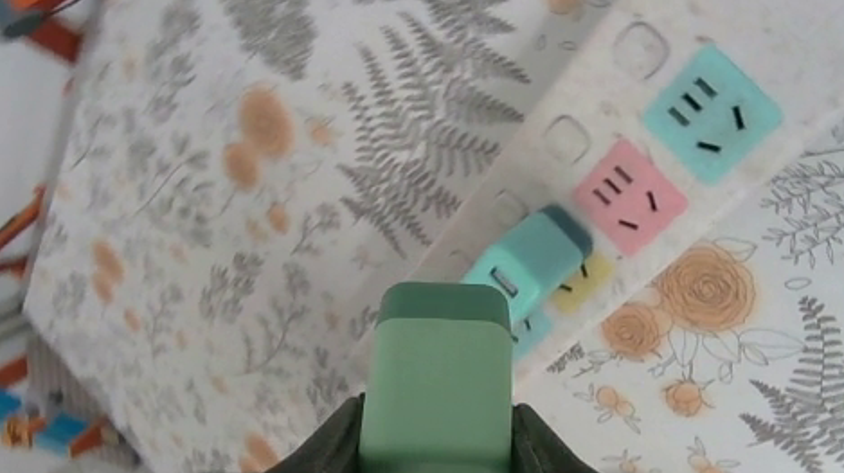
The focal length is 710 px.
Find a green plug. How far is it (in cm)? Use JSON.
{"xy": [439, 371], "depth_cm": 12.8}
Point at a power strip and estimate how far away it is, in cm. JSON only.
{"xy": [767, 8], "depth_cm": 20.5}
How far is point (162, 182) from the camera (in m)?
0.480
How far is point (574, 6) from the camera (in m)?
0.267
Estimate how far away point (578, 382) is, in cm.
35.4
